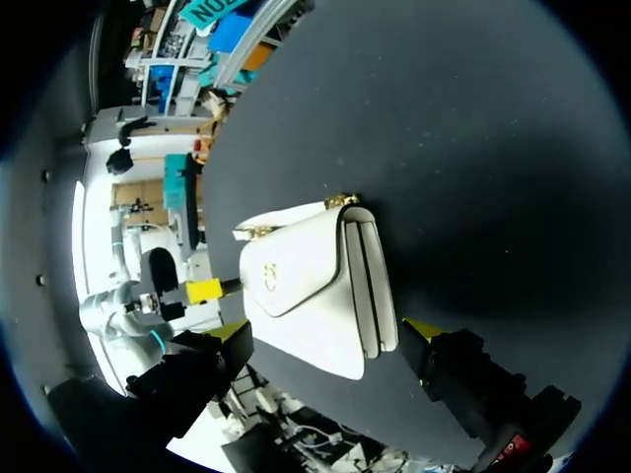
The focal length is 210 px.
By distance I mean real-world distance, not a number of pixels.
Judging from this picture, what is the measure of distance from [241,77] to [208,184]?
1.671m

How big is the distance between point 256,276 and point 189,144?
3.688m

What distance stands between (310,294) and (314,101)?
0.719ft

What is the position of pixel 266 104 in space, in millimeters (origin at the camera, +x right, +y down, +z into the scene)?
(-104, -243, 293)

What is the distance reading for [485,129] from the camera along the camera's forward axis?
0.097 m

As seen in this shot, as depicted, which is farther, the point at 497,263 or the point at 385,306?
the point at 385,306

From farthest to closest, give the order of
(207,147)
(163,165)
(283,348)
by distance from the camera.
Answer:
(207,147) → (163,165) → (283,348)

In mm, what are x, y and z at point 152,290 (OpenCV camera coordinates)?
(-257, 67, 225)

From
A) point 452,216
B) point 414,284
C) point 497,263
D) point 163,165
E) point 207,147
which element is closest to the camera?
point 497,263

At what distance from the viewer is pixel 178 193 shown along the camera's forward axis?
113.7 centimetres

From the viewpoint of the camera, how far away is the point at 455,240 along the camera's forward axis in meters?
0.128

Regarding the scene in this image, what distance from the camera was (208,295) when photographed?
0.696ft

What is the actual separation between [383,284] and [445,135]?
12.8 cm

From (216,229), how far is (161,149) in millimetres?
3308

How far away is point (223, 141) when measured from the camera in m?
0.470

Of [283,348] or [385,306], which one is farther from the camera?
[283,348]

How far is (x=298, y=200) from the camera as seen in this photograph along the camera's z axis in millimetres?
252

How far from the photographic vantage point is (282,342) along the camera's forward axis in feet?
0.690

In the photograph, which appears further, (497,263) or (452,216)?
(452,216)

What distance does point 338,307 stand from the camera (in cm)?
14.4

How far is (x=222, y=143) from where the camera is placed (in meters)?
0.476

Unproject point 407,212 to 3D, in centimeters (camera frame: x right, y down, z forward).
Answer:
(6.4, -2.6, 15.5)

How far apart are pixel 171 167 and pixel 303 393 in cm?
151.2
